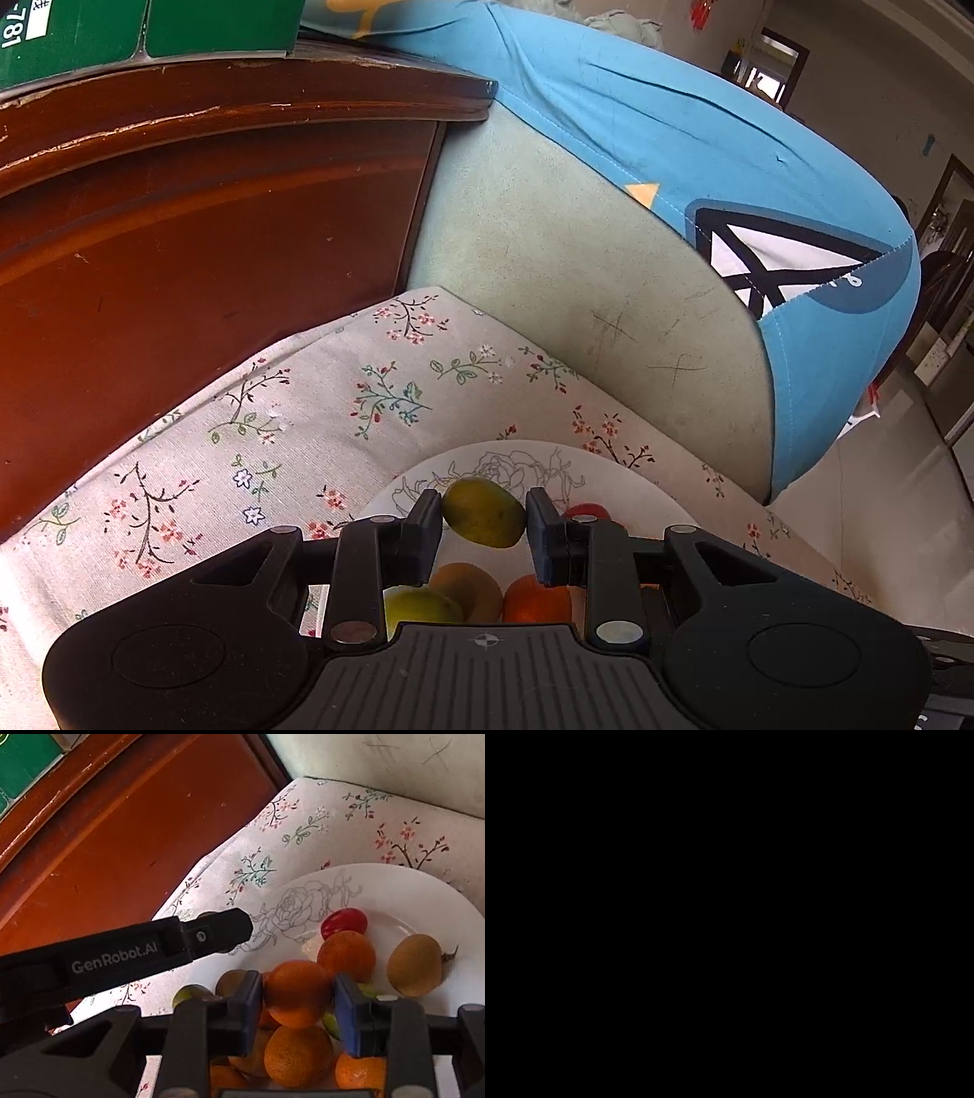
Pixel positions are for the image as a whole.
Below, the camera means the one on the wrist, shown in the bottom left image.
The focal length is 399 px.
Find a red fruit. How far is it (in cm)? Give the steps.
Position in the image: (343, 921)
Endpoints: (320, 926), (366, 918)
Size in pixels = √((366 − 320)² + (926 − 918)²) = 47 px
Real size ≈ 2.6 cm
Distance = focal length × real size / size in pixels = 399 × 2.6 / 47 = 22.1 cm
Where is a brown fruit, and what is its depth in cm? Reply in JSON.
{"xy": [417, 964], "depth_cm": 17.1}
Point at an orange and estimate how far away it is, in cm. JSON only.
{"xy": [297, 990], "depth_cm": 12.8}
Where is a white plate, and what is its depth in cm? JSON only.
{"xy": [433, 896], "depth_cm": 20.4}
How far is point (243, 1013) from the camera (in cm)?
10.0
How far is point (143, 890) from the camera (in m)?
0.352
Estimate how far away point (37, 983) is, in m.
0.096
